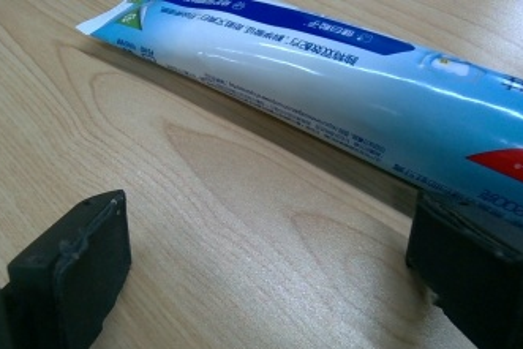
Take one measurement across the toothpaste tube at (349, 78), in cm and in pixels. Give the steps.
Real span ≈ 3.5 cm
Edges: (324, 139), (370, 31)
Span in the image = √((370 − 324)² + (139 − 31)²) = 117 px
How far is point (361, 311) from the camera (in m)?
0.096
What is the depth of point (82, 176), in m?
0.118
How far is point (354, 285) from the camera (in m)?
0.099
